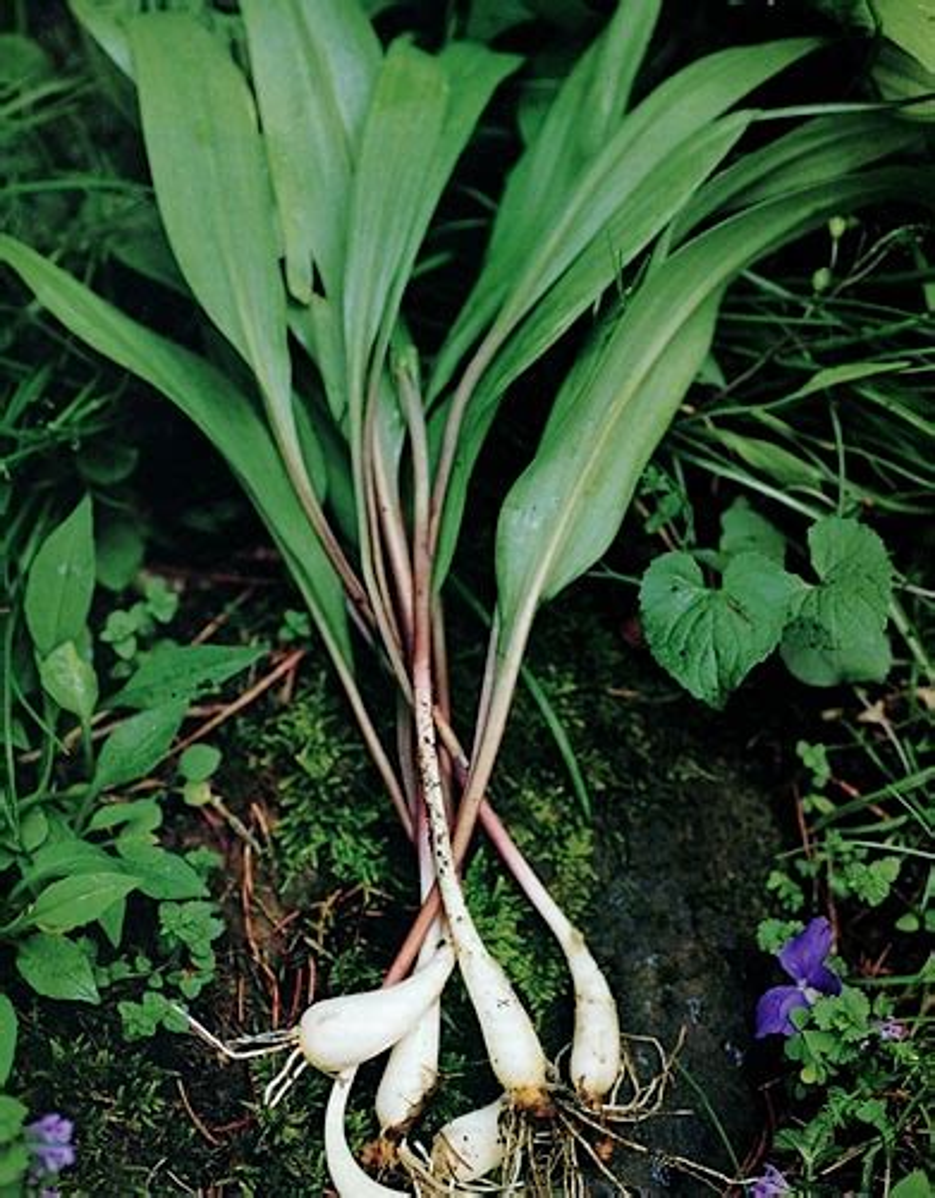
depth of the small green plant at (771, 606)
Answer:
0.650m
Camera-to-white root at (469, 948) range?
Answer:
0.637m
Looking at this photo, what's the depth of the green leaf at (216, 190)?
Answer:
0.682m
Distance of the broad green leaf at (582, 300) relative to the green leaf at (216, 190)?
Answer:
0.111m
Looking at this photo, what's the depth of the heart-shaped leaf at (842, 608)?
Answer:
0.655m
What is the depth value of the broad green leaf at (582, 300)?
Answer:
0.672m
Q: distance between the white root at (469, 948) and the small green plant at (771, 606)?
Answer:
0.125m
